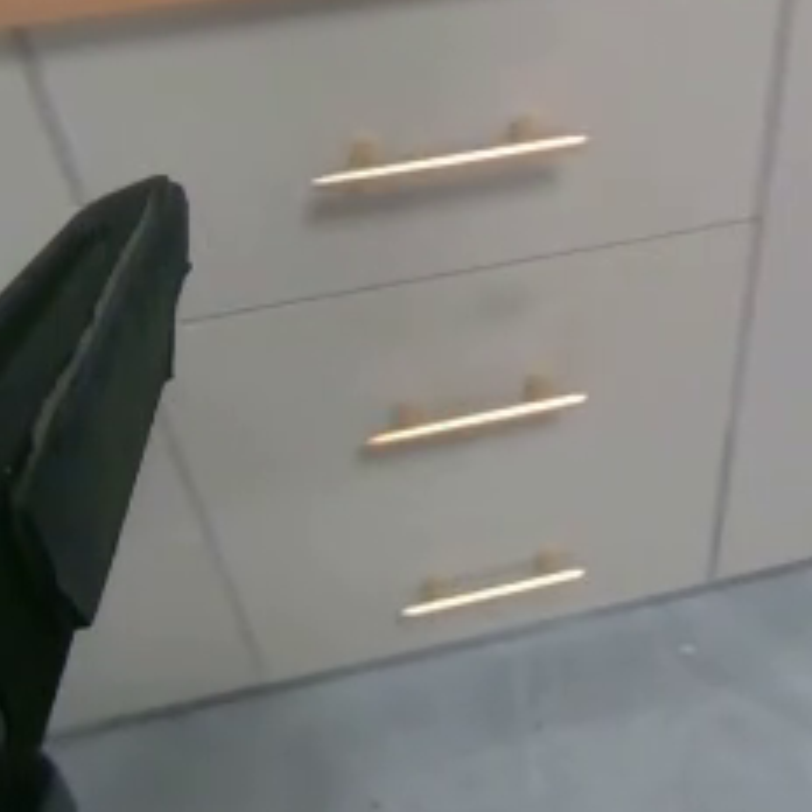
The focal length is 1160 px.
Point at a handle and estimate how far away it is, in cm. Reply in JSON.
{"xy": [540, 404], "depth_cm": 80.8}
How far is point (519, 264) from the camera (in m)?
0.733
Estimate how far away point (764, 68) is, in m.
0.678
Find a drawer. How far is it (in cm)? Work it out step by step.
Position in the image: (348, 523)
Edges: (204, 507), (724, 410)
Size in pixels = sqrt((724 - 204)^2 + (507 - 410)^2) = 529 px
Real size: about 39.1 cm
Distance = focal length * real size / size in pixels = 1160 * 39.1 / 529 = 85.7 cm
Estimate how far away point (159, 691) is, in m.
0.969
